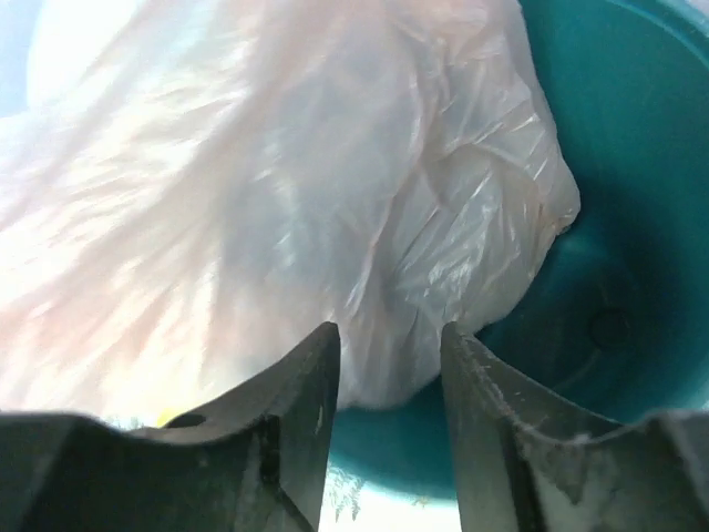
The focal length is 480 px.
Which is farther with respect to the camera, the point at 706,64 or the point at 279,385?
the point at 706,64

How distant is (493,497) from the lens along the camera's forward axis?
0.069 m

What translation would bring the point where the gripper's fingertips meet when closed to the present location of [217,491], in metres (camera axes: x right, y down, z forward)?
(-0.026, 0.005, -0.095)

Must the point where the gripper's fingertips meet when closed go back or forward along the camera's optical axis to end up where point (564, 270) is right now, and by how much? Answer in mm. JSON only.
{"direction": "forward", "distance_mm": 283}

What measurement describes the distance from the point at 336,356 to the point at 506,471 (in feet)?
0.255

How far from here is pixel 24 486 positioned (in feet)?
0.104

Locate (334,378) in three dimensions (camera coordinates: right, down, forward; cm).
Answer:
(-0.5, 3.0, 12.9)

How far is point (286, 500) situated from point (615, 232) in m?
0.376

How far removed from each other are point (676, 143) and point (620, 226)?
150 millimetres

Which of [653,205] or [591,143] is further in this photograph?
[591,143]

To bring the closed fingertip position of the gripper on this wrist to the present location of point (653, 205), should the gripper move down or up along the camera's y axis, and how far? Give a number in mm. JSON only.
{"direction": "up", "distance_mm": 57}

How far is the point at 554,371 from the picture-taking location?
1.349 ft

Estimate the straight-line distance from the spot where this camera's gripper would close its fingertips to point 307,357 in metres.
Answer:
0.046

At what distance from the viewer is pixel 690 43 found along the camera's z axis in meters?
0.180

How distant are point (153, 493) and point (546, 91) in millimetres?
302

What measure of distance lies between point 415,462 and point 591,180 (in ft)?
0.825

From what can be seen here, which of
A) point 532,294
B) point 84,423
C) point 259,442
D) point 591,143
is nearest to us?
point 84,423

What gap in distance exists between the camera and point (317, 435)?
4.15 inches

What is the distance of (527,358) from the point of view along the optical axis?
42.4 centimetres

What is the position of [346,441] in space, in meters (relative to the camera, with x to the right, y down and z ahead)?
(-0.003, 0.071, 0.194)

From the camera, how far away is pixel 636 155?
10.39 inches

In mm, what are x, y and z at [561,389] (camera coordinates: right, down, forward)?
(180, 108, 403)

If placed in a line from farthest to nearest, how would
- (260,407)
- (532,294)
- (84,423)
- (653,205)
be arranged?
1. (532,294)
2. (653,205)
3. (260,407)
4. (84,423)

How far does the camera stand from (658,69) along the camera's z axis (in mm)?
203

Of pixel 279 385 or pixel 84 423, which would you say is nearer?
pixel 84 423

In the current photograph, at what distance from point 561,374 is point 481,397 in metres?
0.369

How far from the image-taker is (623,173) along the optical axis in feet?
0.965
